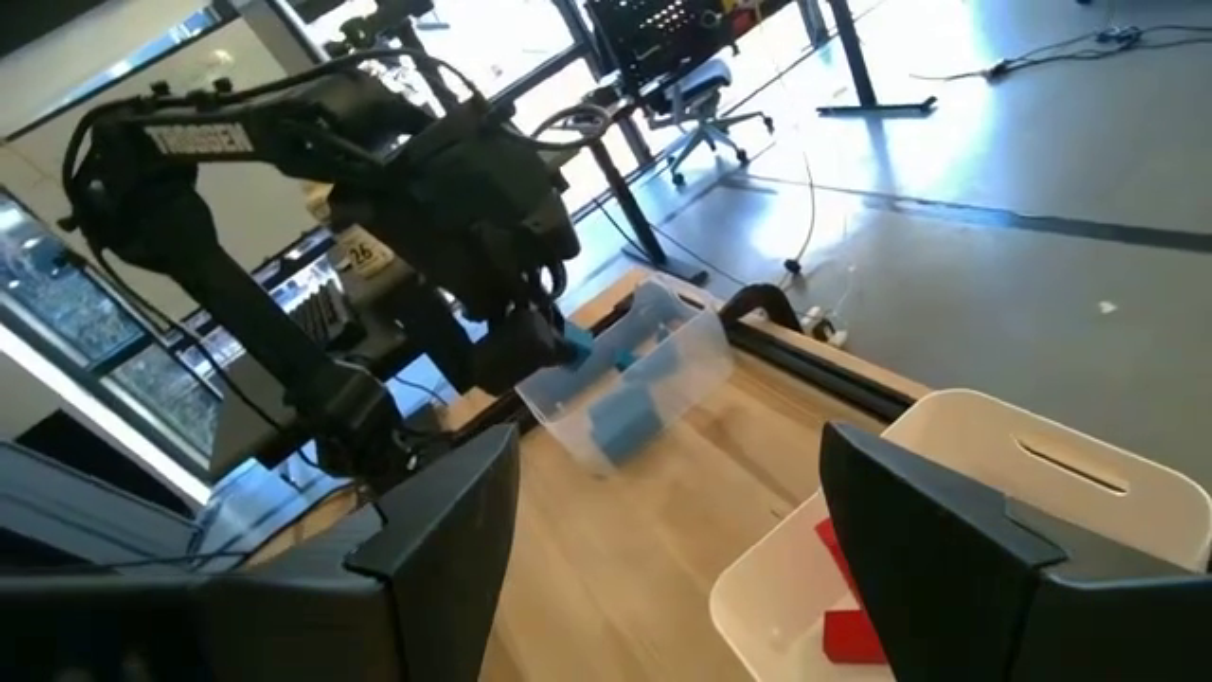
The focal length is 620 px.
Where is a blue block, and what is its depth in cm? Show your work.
Pixel: (625, 419)
Endpoints: (595, 444), (651, 398)
Apparent span = sqrt((651 - 595)**2 + (444 - 398)**2) = 72 px
Actual span ~ 6.8 cm
Depth = focal length * actual span / apparent span = 620 * 6.8 / 72 = 58.6 cm
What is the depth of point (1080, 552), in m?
0.062
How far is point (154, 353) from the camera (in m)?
3.116
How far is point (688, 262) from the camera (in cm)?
292.9
